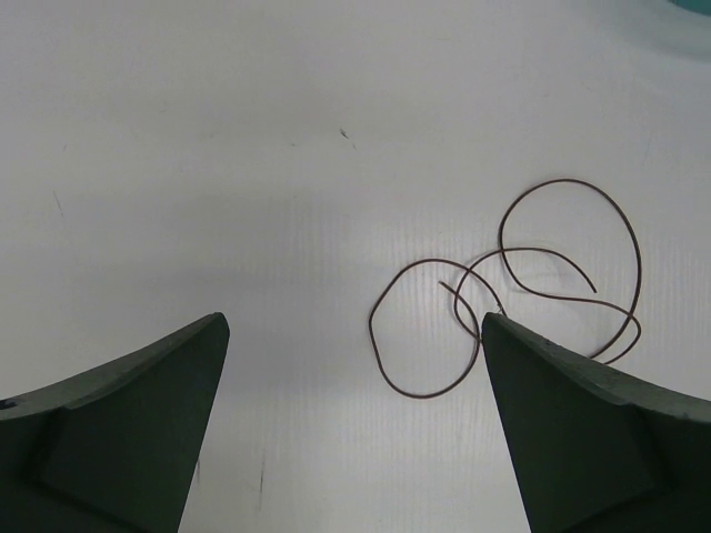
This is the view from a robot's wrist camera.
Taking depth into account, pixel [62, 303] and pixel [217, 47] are 191 millimeters apart.
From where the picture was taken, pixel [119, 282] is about 275 millimeters away.
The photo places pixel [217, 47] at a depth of 276 millimeters.
